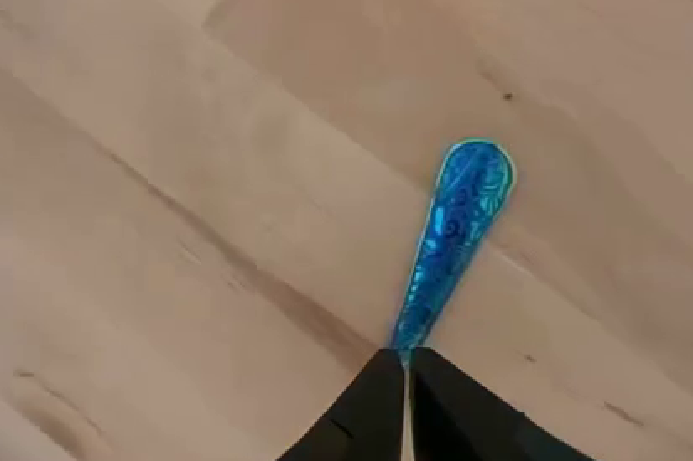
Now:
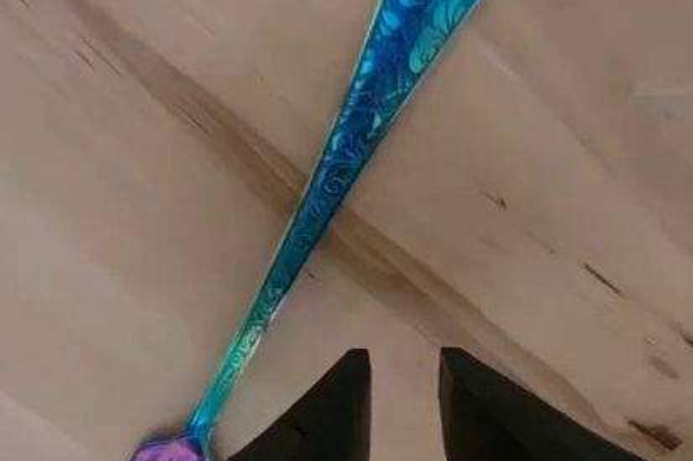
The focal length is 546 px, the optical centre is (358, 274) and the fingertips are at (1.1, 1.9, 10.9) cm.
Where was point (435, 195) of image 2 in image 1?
[479, 359]
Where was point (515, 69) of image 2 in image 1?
[525, 266]
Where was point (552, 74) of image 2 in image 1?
[553, 266]
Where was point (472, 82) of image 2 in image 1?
[496, 277]
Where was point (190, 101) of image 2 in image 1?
[300, 308]
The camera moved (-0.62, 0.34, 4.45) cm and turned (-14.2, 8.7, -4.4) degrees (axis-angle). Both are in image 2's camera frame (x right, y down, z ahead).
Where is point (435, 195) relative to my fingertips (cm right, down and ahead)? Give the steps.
In image 1: (479, 359)
Lens distortion: small
With the camera's turn undone = (479, 359) rotated by (14.2, -8.7, 4.4) degrees = (392, 228)
Disparity in x = 392 - 435 = -43 px
Pixels from centre = 392 - 358 = 34 px
Depth = (focal length * move right - pixels from centre * move ahead) / disparity = (546 * (-0.62) - 34 * 4.45) / (-43) = (-338.52 - 151.3) / (-43) = -489.82 / (-43) = 11.4 cm
Right of the camera = (x - centre x) * depth / focal length = (435 - 358) * 11.4 / 546 = 1.6 cm
Down from the camera = (y - centre y) * depth / focal length = (195 - 274) * 11.4 / 546 = -1.6 cm
From the fingertips = (right, down, depth) - fingertips = (1.6, -1.6, 11.4) - (1.1, 1.9, 10.9) = (0.5, -3.5, 0.5) cm
If I closed now, would that point be between the fingertips? no
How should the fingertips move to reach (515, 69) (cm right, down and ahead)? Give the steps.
In image 1: (525, 266)
Lens distortion: small
With the camera's turn undone = (525, 266) rotated by (14.2, -8.7, 4.4) degrees = (447, 140)
Disparity in y = 140 - 69 = 71 px
Pixels from centre = 140 - 274 = -134 px
Depth = (focal length * move down - pixels from centre * move ahead) / disparity = (546 * 0.34 - (-134) * 4.45) / 71 = (185.64 - (-596.3)) / 71 = 781.94 / 71 = 11.0 cm
Right of the camera = (x - centre x) * depth / focal length = (515 - 358) * 11.0 / 546 = 3.2 cm
Down from the camera = (y - centre y) * depth / focal length = (69 - 274) * 11.0 / 546 = -4.1 cm
From the fingertips = (right, down, depth) - fingertips = (3.2, -4.1, 11.0) - (1.1, 1.9, 10.9) = (2.1, -6.0, 0.1) cm
If I closed now, would that point be between the fingertips? no
